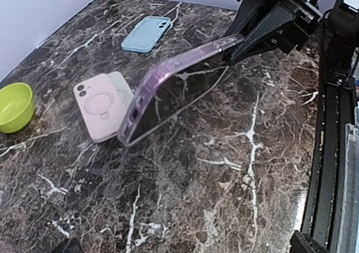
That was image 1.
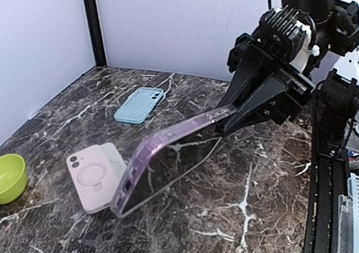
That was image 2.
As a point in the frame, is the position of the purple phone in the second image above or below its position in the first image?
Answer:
below
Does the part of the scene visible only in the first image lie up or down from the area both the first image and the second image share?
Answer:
down
